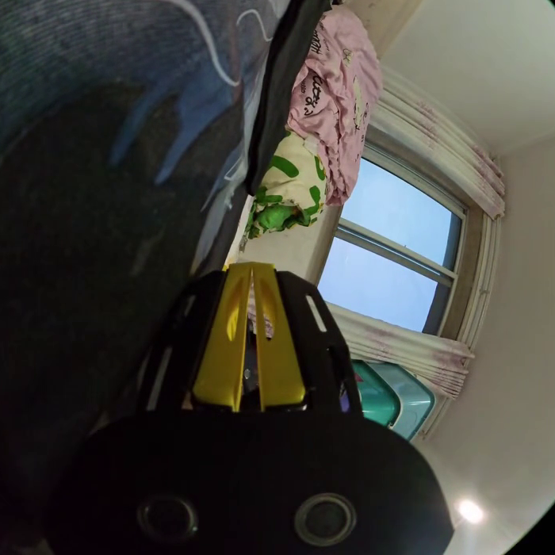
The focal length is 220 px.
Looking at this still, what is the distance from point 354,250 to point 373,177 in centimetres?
74.0

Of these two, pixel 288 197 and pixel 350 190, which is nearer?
pixel 288 197

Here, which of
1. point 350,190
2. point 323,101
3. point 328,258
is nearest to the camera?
point 323,101

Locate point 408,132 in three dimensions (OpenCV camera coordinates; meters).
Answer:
(1.129, -1.160, 1.429)

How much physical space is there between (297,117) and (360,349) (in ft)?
4.726

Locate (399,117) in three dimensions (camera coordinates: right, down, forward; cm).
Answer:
(106.4, -128.1, 140.4)

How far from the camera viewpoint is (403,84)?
4.525 feet

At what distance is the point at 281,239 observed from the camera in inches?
60.94

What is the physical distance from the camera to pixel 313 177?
811 millimetres

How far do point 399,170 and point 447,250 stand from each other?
38.93 inches

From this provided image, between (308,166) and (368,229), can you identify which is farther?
(368,229)

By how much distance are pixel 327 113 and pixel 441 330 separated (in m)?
2.269

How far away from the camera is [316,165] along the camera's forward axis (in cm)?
81.1

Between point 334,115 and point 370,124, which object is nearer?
point 334,115

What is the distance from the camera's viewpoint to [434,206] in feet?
6.535

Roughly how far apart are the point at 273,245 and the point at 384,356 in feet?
3.820

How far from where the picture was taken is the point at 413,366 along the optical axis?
1556mm

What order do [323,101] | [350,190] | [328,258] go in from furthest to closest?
[328,258]
[350,190]
[323,101]

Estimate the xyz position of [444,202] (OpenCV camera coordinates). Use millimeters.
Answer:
(1880, -775, 2010)

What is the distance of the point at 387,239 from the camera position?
6.150 ft

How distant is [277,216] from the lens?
3.400 ft

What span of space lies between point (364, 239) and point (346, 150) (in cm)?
106.2

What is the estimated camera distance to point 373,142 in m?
1.765
